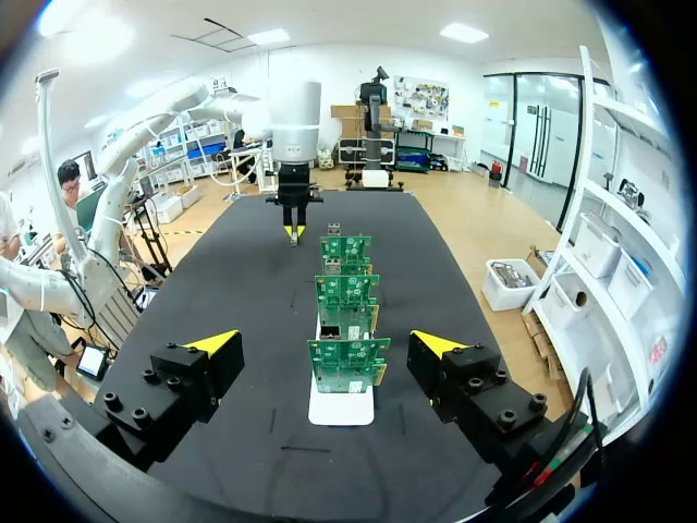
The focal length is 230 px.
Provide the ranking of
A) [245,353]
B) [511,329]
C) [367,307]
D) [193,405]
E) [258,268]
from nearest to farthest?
[193,405] < [367,307] < [245,353] < [258,268] < [511,329]

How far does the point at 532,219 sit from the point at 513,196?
863mm

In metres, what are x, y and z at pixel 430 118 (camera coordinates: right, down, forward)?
(1.791, -2.582, 3.510)

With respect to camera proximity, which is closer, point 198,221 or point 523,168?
point 198,221

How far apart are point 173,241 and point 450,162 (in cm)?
466.8

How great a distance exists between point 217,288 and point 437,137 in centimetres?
460.0

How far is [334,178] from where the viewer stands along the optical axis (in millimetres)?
3231

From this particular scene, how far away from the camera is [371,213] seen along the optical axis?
67.2cm

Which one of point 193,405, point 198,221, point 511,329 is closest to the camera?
point 193,405

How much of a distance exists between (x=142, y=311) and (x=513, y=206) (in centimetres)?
411.1

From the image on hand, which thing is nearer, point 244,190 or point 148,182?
point 148,182

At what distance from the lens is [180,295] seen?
0.414 m

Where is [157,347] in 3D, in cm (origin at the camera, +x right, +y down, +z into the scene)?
(-32.3, 16.6, 30.1)

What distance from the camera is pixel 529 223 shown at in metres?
2.165

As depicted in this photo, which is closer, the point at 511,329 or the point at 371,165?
the point at 511,329

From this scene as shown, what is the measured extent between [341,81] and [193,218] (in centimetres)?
329.1

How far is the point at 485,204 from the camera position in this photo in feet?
8.442

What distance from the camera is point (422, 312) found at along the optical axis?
362mm

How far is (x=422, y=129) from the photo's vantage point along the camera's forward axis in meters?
3.578

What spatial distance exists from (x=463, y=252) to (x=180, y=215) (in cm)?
349.8

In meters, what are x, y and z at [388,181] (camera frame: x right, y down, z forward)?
(0.621, -0.871, 2.570)

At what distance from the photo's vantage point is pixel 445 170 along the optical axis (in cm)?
385.8

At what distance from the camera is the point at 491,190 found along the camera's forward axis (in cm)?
305.3
